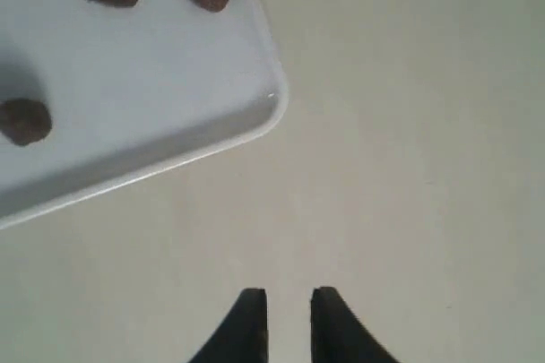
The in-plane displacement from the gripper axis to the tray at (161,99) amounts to 7.5 cm to the left and 3.5 cm up.
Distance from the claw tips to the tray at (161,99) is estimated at 19.3 cm.
